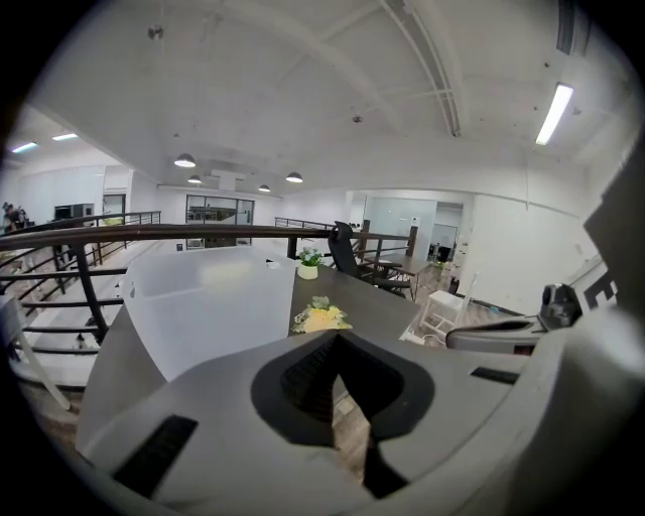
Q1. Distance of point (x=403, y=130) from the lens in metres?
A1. 2.81

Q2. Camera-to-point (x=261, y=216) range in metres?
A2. 6.44

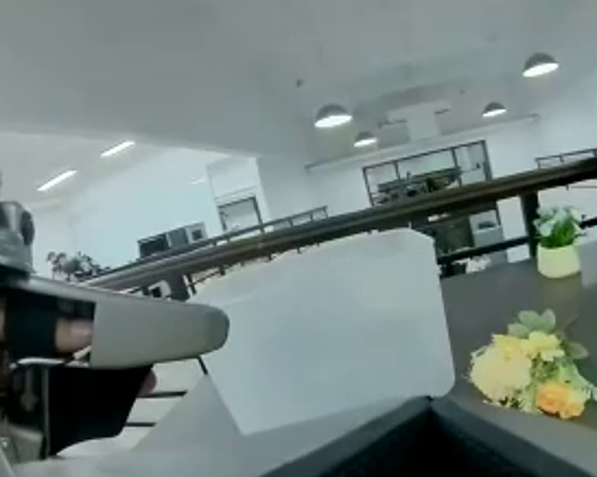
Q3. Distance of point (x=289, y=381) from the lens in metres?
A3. 0.43

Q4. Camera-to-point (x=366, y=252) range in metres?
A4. 0.63

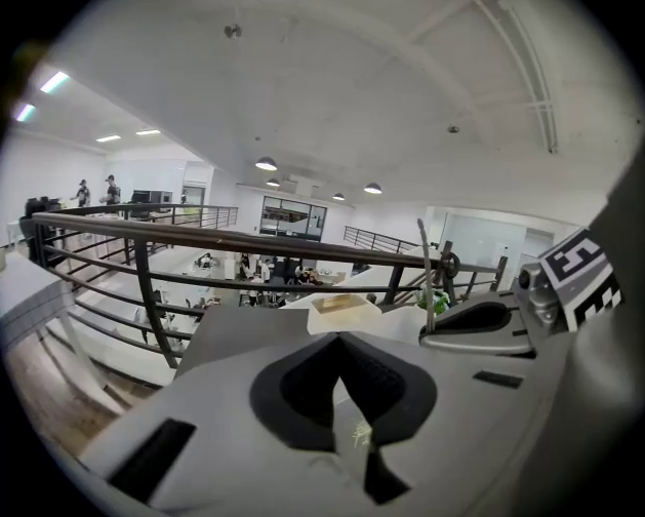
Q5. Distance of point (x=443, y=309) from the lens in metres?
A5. 0.57

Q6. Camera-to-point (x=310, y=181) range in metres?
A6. 5.93

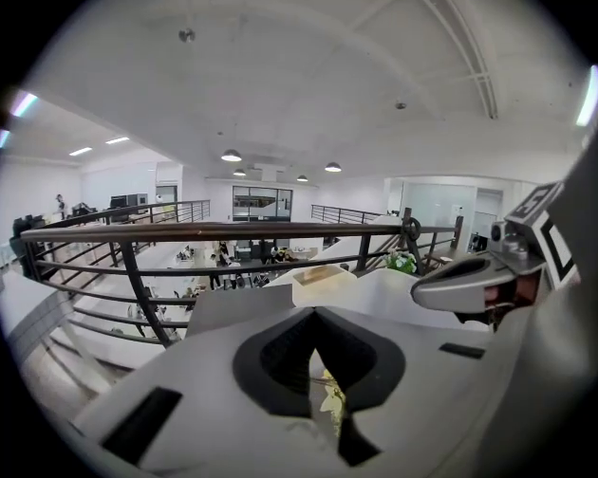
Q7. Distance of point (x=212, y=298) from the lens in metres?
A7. 0.50

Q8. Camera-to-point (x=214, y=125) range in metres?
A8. 2.87

